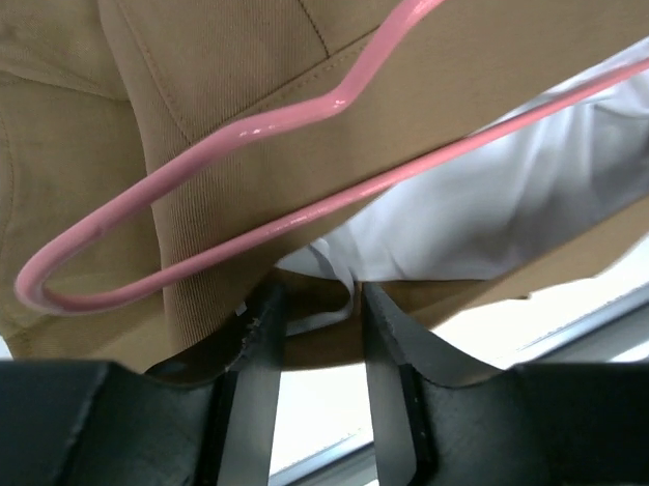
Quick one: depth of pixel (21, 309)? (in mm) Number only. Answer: 152
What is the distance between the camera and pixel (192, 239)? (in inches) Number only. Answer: 4.7
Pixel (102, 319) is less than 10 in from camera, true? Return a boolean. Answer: True
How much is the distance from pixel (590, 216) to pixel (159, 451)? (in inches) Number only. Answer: 7.3
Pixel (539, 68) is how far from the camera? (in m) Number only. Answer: 0.133
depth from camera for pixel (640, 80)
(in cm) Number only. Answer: 15.4
